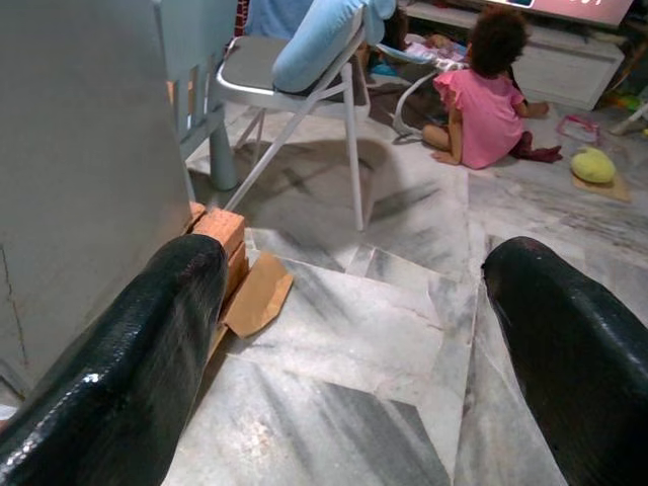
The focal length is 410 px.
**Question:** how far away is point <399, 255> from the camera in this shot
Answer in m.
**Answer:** 1.192 m.

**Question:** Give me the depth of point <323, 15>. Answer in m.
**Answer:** 0.835 m.

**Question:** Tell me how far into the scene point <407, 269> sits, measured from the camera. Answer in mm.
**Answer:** 1157 mm.

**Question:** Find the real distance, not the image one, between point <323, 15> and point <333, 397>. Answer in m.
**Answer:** 0.798 m.

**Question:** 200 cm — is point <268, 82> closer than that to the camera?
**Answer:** Yep.

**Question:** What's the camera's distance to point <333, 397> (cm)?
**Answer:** 87.6 cm.

